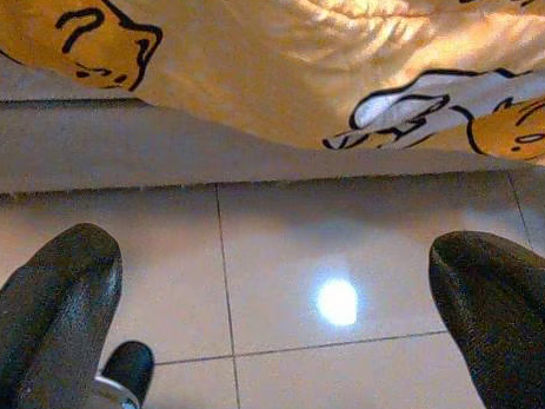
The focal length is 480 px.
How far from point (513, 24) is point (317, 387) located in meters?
0.491

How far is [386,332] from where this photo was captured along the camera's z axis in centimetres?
70.1

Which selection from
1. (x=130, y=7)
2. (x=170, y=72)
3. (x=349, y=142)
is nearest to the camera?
(x=130, y=7)

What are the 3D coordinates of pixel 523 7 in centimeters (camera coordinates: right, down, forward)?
(19.3, -15.2, 38.3)

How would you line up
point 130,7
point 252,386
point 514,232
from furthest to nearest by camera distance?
point 514,232, point 252,386, point 130,7

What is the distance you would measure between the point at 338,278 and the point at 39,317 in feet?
2.187

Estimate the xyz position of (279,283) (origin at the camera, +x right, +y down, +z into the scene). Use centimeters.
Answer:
(1.0, 11.5, 69.2)

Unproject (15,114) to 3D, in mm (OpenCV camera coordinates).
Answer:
(-254, -89, 460)

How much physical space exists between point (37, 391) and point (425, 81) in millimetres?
416

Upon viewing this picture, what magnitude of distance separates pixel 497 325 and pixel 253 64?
0.971ft

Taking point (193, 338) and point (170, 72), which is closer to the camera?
point (170, 72)

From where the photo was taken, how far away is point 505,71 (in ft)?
1.451

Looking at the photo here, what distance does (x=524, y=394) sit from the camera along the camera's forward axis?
77 mm

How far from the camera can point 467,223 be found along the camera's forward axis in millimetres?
799

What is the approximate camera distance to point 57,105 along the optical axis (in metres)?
0.453

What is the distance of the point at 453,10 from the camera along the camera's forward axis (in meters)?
0.369

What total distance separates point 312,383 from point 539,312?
2.064 ft

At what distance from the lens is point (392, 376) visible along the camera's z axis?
0.681 m

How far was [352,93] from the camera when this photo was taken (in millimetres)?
394

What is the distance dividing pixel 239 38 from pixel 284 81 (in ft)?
0.180

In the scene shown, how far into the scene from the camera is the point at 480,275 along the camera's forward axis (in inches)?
3.43

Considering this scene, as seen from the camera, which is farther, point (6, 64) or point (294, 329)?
point (294, 329)

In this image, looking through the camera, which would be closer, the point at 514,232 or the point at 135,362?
the point at 135,362
